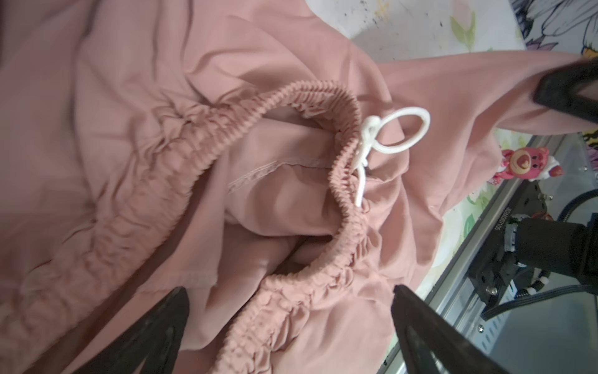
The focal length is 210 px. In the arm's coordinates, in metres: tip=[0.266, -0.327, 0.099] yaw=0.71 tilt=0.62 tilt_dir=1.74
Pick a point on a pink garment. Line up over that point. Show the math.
Pink garment: at (181, 114)
Going straight down, the gripper lands at: (265, 267)
Offset right in the image ≈ -0.050 m
Offset up in the image ≈ 0.088 m
Image right, in the arm's axes = (cos(yaw), sin(yaw)) = (cos(0.71), sin(0.71)) = (0.758, 0.652)
Image up, in the arm's axes = (-sin(yaw), cos(yaw)) = (-0.652, 0.758)
Move = offset right × image right + offset up × image up = -0.050 × (0.758, 0.652) + 0.088 × (-0.652, 0.758) = (-0.095, 0.034) m
Goal = tip + move = (0.266, -0.327) + (-0.095, 0.034) = (0.171, -0.293) m
Distance to move = √((-0.095)² + 0.034²) = 0.101 m
Lined up before moving (within 0.02 m)? 0.101 ≥ 0.02, so no
